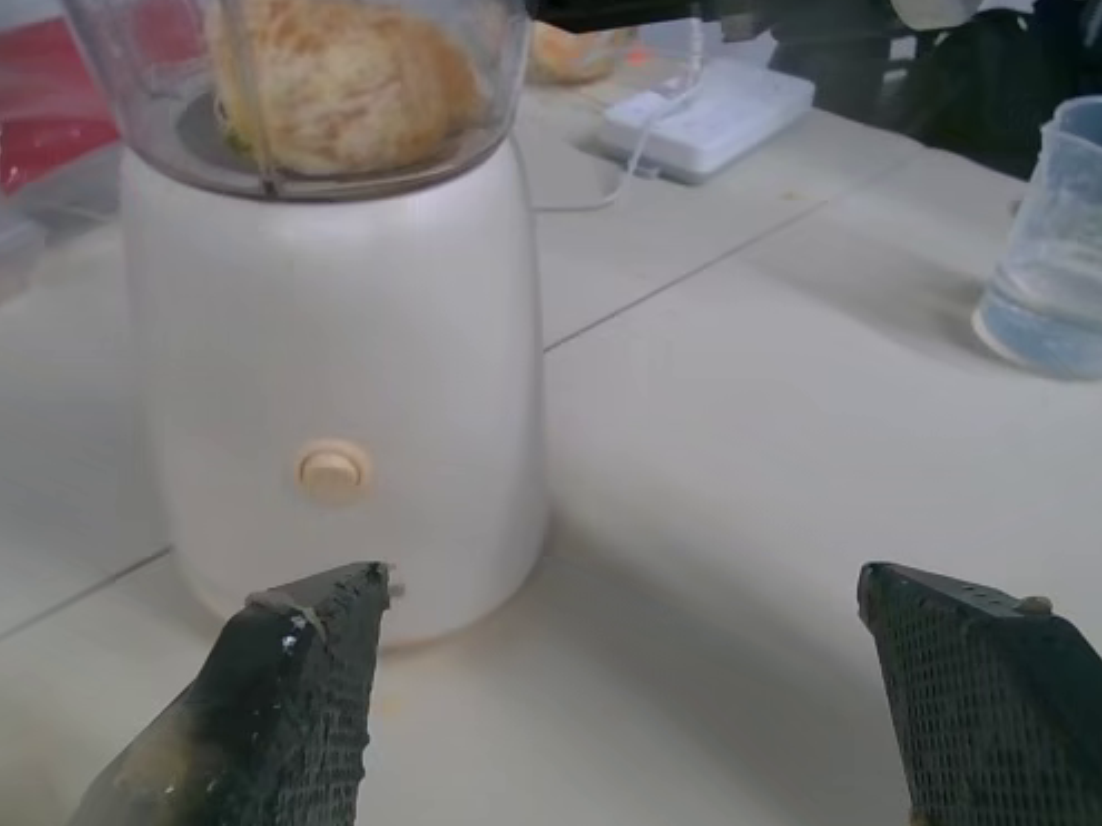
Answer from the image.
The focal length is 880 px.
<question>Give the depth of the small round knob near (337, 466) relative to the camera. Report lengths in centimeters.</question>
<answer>24.3 centimeters</answer>
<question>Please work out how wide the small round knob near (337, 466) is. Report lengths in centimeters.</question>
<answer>2.0 centimeters</answer>
